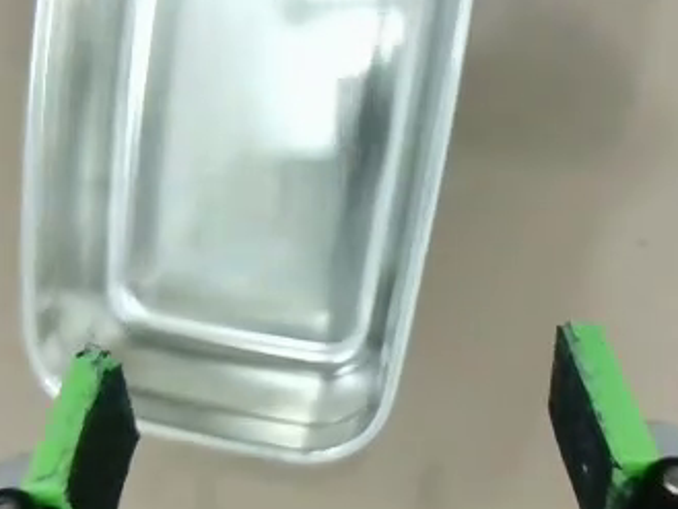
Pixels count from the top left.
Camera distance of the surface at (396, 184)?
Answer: 27.3 cm or so.
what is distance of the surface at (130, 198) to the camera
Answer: 28.4 cm from the camera.
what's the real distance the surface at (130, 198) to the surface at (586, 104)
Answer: I'd say 17.6 cm.
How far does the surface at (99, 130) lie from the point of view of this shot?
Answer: 27.8 cm from the camera.
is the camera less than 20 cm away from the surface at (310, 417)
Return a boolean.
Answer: false
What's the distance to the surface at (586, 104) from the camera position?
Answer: Looks like 25.7 cm.
